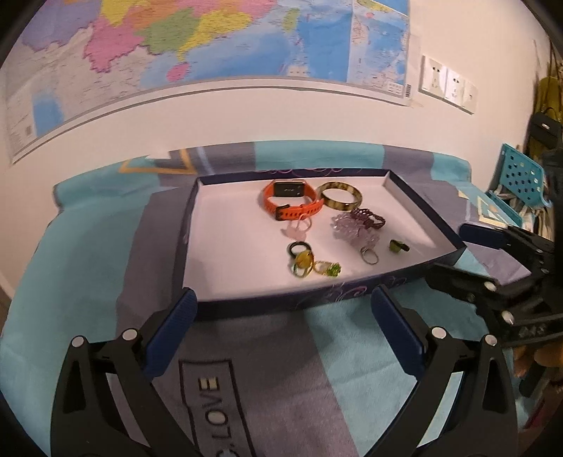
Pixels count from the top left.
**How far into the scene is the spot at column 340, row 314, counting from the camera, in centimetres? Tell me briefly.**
The spot at column 340, row 314 sits 16.4 centimetres from the camera.

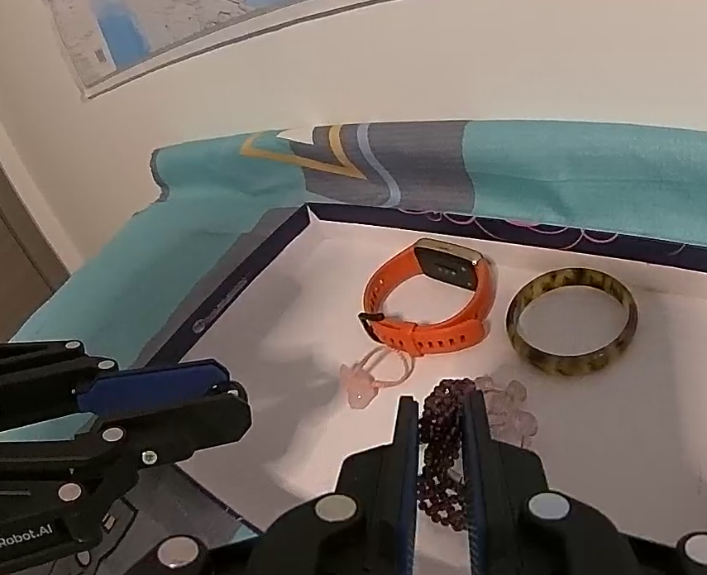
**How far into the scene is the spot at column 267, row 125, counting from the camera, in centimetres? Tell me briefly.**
The spot at column 267, row 125 sits 46.3 centimetres from the camera.

